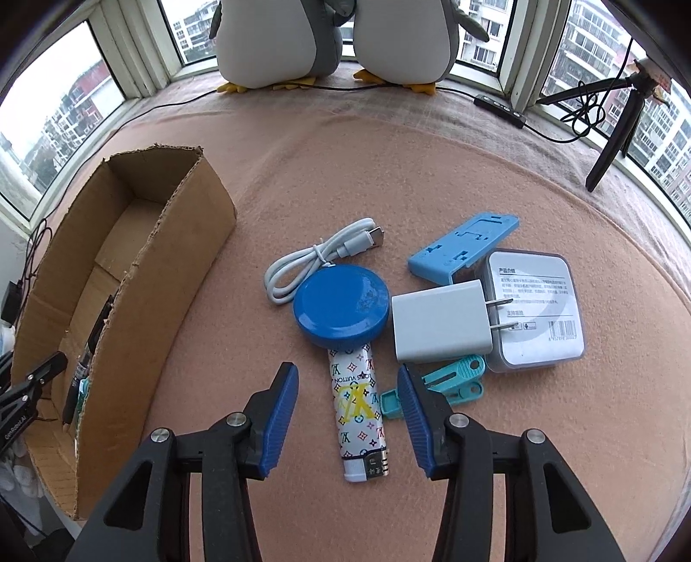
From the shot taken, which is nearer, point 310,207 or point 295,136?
point 310,207

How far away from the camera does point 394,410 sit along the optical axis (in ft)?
0.418

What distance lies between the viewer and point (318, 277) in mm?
147

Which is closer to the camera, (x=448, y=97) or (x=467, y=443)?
(x=467, y=443)

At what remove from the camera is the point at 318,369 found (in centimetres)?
14.3

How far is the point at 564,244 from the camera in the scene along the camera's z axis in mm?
164

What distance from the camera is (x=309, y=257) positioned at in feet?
0.494

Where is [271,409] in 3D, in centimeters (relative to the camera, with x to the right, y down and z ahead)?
(-2.6, 3.8, 8.4)

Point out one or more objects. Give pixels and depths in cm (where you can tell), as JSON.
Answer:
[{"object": "blue stand", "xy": [462, 242], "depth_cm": 14.6}, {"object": "box", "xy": [130, 260]}, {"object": "white charger", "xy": [441, 324], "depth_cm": 12.0}, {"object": "tripod", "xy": [613, 143]}, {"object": "blue round tin", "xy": [341, 303], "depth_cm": 13.5}, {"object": "clear case", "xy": [536, 311]}]

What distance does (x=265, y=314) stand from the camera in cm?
15.5

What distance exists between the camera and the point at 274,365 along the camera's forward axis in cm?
14.4

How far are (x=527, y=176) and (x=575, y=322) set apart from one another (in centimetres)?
15.3

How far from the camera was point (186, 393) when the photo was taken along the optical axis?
13.9cm

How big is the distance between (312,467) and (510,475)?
101 millimetres

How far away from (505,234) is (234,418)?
168 mm

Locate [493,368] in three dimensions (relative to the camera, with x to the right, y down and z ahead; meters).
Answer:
(0.081, 0.038, 0.128)

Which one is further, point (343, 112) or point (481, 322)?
point (343, 112)

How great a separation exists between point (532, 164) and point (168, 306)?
334 millimetres
